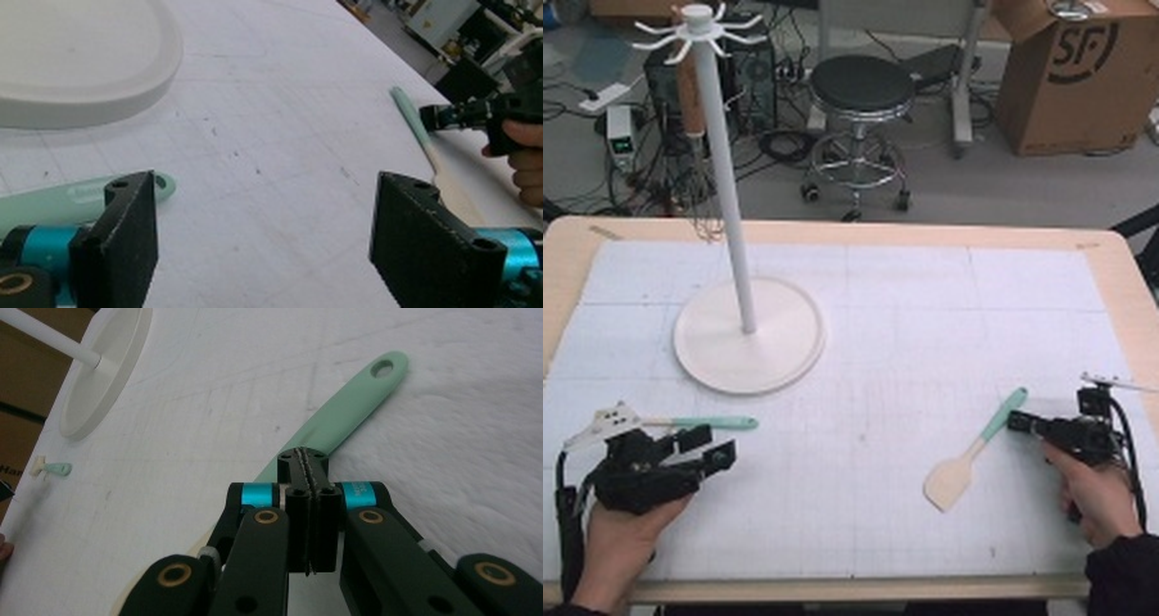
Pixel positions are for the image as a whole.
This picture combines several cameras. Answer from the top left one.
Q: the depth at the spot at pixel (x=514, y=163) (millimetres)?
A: roughly 425 millimetres
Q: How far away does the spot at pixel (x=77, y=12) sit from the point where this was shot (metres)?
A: roughly 0.209 metres
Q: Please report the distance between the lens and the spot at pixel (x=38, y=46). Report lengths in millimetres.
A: roughly 171 millimetres
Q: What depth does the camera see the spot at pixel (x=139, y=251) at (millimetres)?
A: roughly 84 millimetres
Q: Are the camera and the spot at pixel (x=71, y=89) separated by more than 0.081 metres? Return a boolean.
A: true
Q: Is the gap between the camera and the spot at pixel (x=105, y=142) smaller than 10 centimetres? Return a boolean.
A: false
